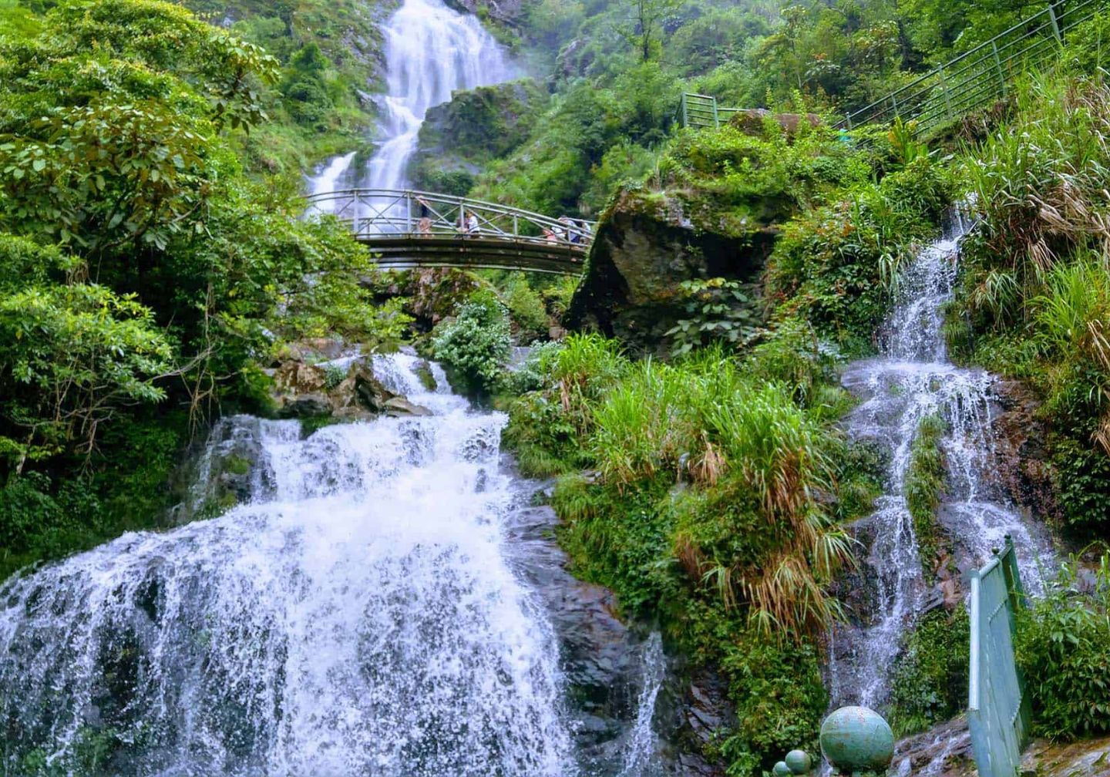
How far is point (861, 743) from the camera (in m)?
2.518
